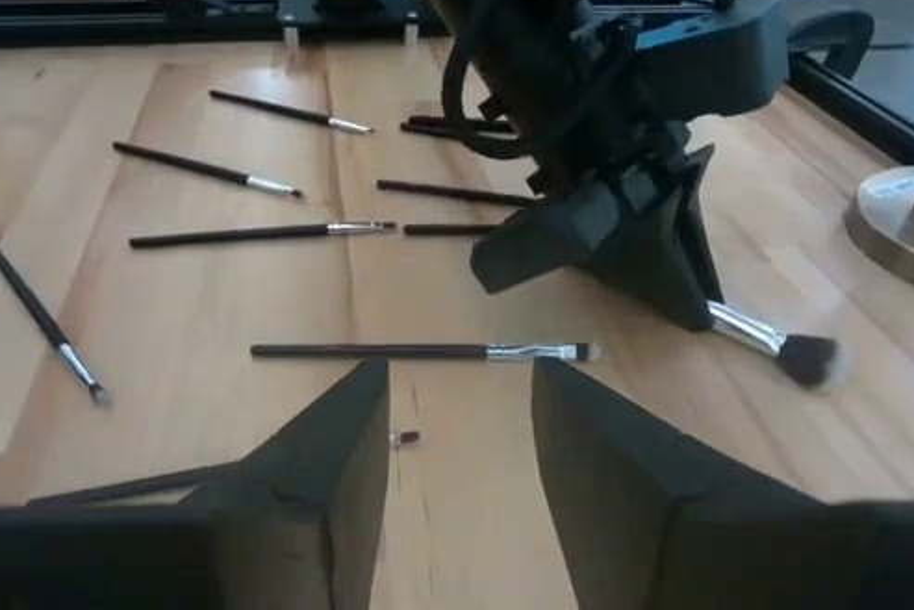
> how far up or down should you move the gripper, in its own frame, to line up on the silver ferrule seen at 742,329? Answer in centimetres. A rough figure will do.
7 centimetres down
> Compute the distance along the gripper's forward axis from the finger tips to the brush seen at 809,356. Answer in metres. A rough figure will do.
0.14 metres
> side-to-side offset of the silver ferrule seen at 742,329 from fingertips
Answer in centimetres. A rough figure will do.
15 centimetres right
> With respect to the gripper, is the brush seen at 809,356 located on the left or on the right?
right
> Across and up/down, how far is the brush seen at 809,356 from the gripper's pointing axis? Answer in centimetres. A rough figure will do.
17 centimetres right, 7 centimetres down
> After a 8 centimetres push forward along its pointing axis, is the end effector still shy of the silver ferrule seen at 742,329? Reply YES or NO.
YES
